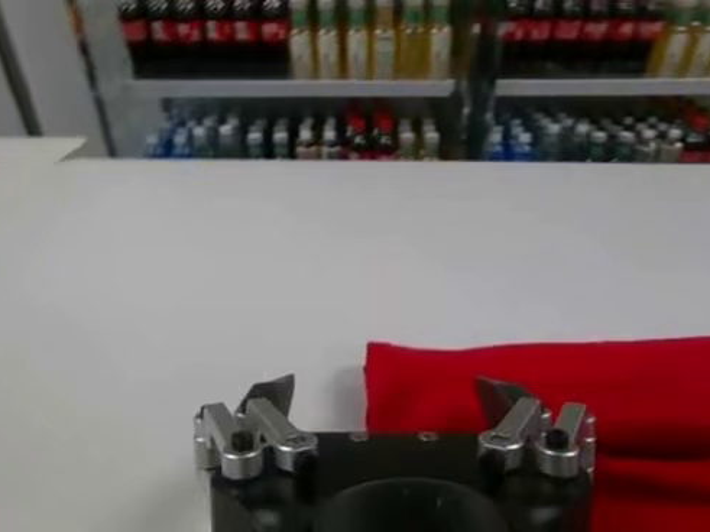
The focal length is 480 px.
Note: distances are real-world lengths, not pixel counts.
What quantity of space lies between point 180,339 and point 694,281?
1.307ft

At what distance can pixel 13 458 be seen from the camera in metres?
0.248

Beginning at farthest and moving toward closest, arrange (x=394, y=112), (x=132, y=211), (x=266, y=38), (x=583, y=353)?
1. (x=394, y=112)
2. (x=266, y=38)
3. (x=132, y=211)
4. (x=583, y=353)

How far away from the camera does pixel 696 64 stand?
1279 millimetres

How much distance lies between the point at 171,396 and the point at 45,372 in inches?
3.50

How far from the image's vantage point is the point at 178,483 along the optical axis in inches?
9.33

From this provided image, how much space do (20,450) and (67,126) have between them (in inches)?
83.30

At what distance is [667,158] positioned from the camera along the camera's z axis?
1.383 metres

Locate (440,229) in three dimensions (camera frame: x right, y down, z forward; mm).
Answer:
(80, -34, 449)

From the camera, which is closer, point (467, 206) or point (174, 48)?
point (467, 206)

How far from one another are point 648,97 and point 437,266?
1.529 meters

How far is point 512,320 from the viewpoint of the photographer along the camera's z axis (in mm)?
340

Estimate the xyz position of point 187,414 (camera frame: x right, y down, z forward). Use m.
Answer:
(-0.097, 0.085, 0.272)

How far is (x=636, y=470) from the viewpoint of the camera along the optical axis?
23.3 cm

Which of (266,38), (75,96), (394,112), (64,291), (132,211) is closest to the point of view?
(64,291)

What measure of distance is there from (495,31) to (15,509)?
1.239 m

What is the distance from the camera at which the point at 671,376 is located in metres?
0.284

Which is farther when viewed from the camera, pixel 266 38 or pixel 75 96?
pixel 75 96

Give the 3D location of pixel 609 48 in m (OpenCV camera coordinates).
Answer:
(0.676, -0.577, 1.266)

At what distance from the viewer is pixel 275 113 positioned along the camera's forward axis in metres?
1.544

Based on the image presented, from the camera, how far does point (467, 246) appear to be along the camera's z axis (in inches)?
16.70

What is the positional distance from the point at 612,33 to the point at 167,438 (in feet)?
4.697

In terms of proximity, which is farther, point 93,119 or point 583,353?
point 93,119
